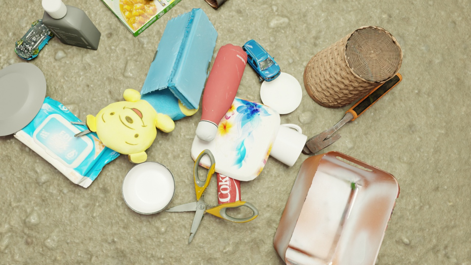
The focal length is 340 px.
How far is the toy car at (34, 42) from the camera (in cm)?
79.0
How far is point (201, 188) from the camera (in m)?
0.74
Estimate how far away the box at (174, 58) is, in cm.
77.5
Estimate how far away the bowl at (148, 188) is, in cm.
76.0
